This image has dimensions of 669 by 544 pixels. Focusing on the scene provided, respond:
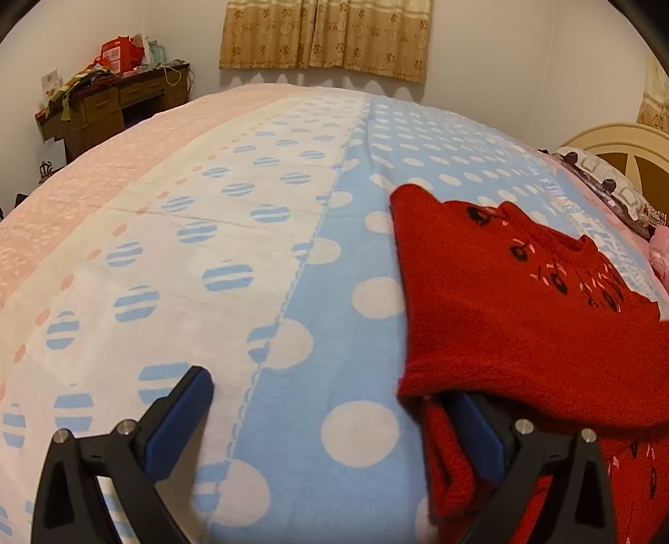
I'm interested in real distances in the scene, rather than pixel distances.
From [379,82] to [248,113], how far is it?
1.688 metres

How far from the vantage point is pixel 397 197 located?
8.66 inches

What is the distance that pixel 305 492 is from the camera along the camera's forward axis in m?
0.076

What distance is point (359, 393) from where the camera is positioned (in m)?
0.108

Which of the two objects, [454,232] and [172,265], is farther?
[454,232]

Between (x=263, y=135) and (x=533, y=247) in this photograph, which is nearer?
(x=533, y=247)

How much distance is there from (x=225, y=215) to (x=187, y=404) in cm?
15.5

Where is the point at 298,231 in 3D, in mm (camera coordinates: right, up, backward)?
(-25, 28, -190)

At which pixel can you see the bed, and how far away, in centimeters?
(250, 238), 18.0 centimeters

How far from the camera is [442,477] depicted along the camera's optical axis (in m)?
0.076

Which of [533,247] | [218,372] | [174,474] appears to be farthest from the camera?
[533,247]

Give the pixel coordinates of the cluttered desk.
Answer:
(108, 104)

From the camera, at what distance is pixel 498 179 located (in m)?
0.360

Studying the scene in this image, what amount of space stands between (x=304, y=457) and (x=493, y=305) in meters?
0.114

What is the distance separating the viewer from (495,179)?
356mm

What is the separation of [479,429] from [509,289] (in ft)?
0.334

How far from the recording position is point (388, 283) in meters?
0.158

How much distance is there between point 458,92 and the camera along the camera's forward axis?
157.4 cm

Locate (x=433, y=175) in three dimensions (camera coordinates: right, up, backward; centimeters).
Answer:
(12.4, 12.1, -31.0)
